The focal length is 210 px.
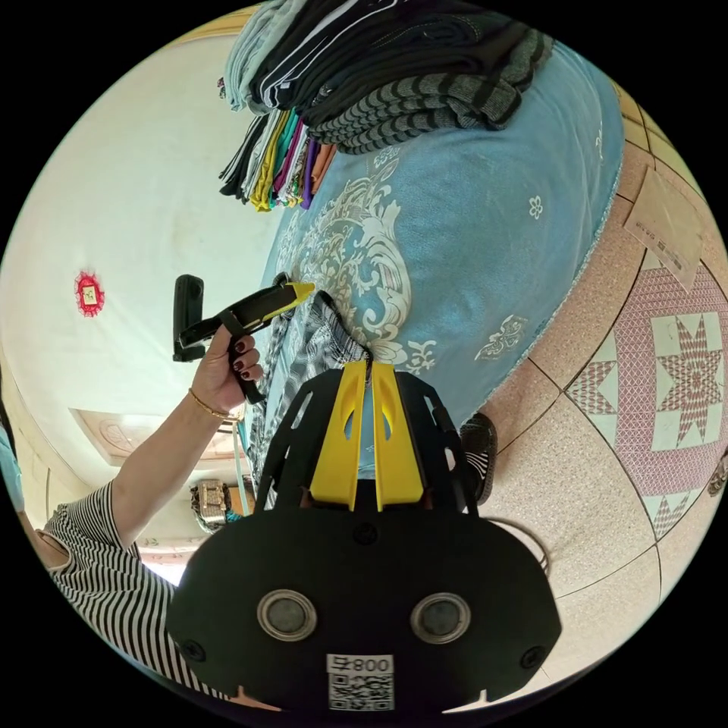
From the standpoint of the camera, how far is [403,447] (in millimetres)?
73

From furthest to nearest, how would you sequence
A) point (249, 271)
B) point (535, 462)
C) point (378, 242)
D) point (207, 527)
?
1. point (207, 527)
2. point (249, 271)
3. point (535, 462)
4. point (378, 242)

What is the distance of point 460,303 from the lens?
18.8 cm

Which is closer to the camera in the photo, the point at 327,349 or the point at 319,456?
the point at 319,456

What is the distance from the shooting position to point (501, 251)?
0.496 ft

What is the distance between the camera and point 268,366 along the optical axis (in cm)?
67.1

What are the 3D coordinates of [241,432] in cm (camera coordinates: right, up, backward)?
(-98.4, -49.9, -148.2)

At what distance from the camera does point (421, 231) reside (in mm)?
161

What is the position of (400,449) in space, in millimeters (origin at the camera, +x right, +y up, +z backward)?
(13, -29, -73)

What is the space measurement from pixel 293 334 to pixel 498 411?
25.27 inches

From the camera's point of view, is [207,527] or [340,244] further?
[207,527]

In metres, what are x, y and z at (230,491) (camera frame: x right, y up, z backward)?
(-1.891, -1.705, -2.329)

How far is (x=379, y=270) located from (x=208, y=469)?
304.8 centimetres

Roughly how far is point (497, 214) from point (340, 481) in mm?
213

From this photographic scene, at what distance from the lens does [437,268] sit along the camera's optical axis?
16.9 centimetres

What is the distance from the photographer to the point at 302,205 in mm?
469

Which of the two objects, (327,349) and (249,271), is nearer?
(327,349)

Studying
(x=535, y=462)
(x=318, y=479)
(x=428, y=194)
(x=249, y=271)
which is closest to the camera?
(x=318, y=479)

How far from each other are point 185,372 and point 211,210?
1.02m

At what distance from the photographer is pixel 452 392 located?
11.92 inches

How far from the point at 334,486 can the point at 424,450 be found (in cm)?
3.4

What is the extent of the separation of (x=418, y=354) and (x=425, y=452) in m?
0.16

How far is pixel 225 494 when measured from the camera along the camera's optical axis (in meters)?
2.25
